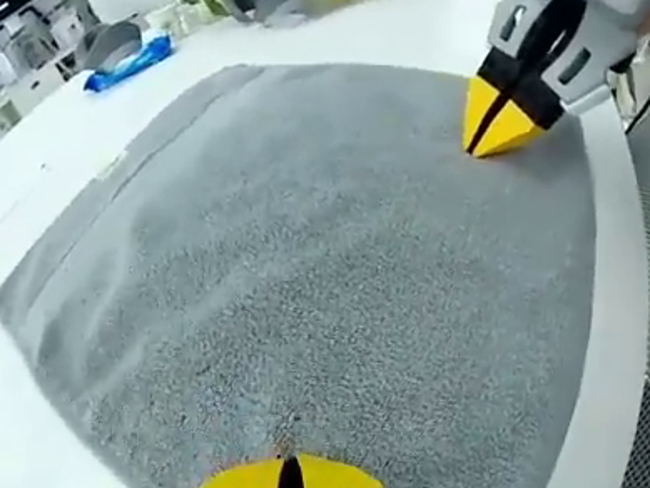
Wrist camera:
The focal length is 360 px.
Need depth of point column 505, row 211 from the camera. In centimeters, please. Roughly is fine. 17 cm
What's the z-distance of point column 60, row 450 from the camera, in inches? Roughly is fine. 5 in
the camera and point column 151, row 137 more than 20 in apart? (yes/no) no
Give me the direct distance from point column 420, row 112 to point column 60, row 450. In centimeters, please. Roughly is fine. 31 cm
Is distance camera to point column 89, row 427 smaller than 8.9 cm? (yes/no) no
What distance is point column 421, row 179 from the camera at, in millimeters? 195 mm
